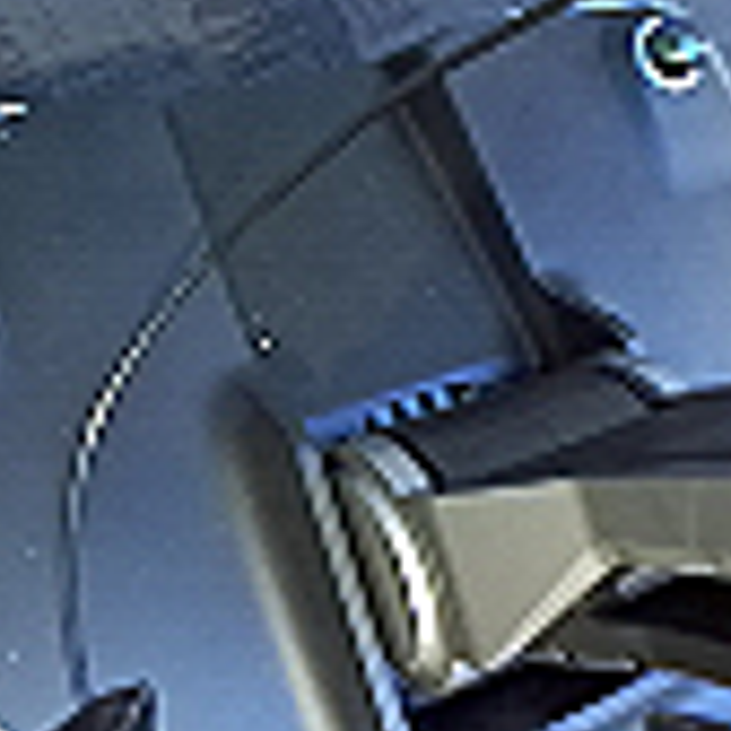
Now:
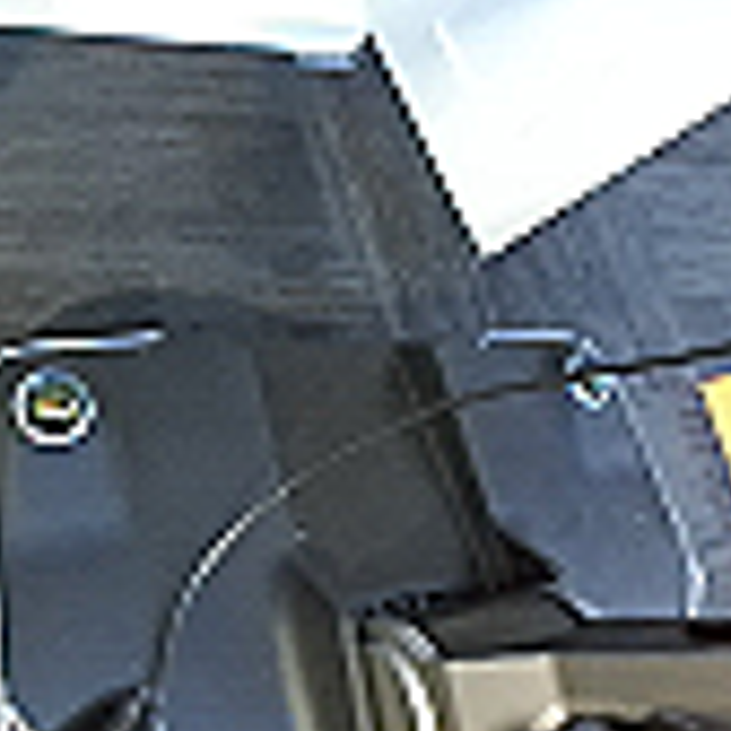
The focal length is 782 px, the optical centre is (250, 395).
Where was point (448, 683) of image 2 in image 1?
[435, 522]
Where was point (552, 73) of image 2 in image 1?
out of view
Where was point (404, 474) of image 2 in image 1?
[405, 233]
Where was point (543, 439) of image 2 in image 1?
[604, 150]
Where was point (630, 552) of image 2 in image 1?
out of view
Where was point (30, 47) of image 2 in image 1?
out of view
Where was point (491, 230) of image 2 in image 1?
out of view
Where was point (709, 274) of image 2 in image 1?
out of view
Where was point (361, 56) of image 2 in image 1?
out of view
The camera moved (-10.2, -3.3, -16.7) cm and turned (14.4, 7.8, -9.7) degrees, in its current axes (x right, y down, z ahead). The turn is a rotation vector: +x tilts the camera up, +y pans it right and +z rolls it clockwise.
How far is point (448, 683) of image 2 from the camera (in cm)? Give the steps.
Same point in image 1: (435, 522)
Lens distortion: small
With the camera's turn undone = (435, 522) rotated by (-14.4, -7.8, 9.7) degrees = (293, 754)
Disparity in x = 293 - 448 = -155 px
Pixels from centre = 293 - 250 = 43 px
Depth = (focal length * move right - pixels from centre * move ahead) / disparity = (782 * (-10.2) - 43 * (-16.7)) / (-155) = (-7976.4 - (-718.1)) / (-155) = -7258.3 / (-155) = 46.8 cm
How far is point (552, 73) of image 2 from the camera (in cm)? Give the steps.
Same point in image 1: out of view, so can't triangulate
Depth by eye: about 91.3 cm
